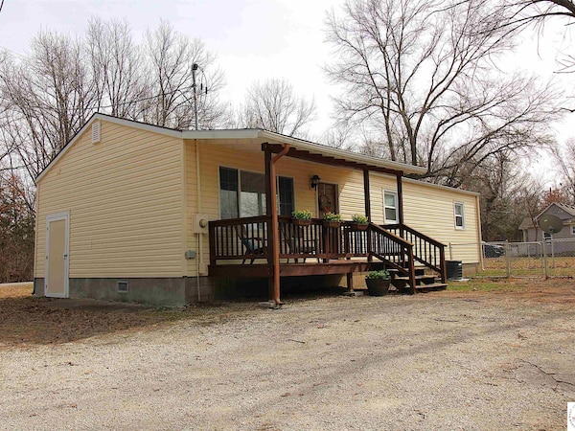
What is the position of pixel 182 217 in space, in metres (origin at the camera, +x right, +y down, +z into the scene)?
(-2.05, 0.05, 9.55)

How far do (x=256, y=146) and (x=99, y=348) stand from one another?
5.34m

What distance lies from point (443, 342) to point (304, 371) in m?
1.80

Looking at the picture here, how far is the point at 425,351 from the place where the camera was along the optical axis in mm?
5157

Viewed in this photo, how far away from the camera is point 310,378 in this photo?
174 inches

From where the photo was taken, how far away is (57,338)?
23.3 feet

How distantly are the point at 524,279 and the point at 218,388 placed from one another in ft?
39.1

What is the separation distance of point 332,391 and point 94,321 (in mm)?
5841

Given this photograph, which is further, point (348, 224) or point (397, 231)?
point (397, 231)

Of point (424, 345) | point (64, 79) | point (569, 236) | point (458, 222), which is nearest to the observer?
point (424, 345)

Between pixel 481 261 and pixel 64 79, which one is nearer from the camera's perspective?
pixel 481 261

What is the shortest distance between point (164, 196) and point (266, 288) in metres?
3.17

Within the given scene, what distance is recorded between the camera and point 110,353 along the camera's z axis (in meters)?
5.94

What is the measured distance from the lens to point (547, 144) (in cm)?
2622

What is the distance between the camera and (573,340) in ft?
17.6

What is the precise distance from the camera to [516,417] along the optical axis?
3298 millimetres

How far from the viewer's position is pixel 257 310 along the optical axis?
8598 millimetres

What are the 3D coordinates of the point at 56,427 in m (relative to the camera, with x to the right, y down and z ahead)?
(-1.66, 1.52, 3.51)

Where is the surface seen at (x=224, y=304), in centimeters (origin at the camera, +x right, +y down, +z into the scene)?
(-123, 174, 960)

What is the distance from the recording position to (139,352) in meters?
5.92

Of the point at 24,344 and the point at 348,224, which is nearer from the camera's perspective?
the point at 24,344

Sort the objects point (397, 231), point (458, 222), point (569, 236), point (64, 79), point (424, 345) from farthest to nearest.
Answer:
point (569, 236) > point (64, 79) > point (458, 222) > point (397, 231) > point (424, 345)

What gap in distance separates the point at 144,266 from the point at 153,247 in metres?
0.55
